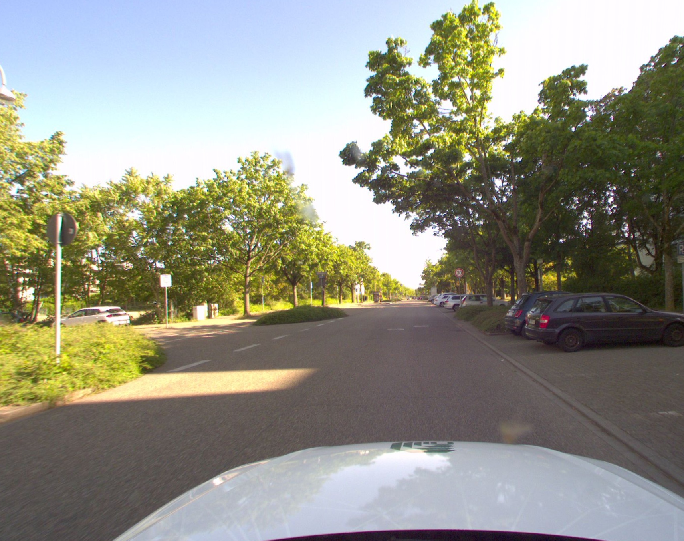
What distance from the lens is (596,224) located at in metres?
25.2

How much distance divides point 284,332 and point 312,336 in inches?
124

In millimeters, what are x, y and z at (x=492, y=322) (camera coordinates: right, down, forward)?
(5790, 1954, 13983)

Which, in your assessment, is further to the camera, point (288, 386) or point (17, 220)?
point (17, 220)

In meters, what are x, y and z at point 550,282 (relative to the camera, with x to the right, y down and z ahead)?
(29.16, 1.47, 49.76)

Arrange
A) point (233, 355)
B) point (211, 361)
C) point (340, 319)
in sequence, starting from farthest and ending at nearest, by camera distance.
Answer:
1. point (340, 319)
2. point (233, 355)
3. point (211, 361)

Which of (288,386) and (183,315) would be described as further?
(183,315)

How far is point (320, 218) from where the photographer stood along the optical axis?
1324 inches

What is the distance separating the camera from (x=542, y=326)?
8.83m

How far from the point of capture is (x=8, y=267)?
32.3m

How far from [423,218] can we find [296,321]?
34.6 feet

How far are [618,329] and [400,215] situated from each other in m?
11.0

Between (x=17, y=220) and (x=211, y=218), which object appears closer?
(x=17, y=220)

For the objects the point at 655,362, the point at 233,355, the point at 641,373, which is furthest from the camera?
the point at 233,355

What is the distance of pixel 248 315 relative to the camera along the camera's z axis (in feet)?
96.8

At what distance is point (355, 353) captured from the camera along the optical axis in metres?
10.4

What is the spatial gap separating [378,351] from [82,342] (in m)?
6.55

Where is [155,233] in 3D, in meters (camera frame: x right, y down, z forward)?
(-11.92, -2.36, 28.94)

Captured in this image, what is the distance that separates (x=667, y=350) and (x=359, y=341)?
866 centimetres

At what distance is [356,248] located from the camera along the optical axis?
6098 cm

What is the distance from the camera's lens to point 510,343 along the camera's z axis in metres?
10.7

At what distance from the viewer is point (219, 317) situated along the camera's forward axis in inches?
1216

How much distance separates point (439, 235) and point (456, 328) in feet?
33.8
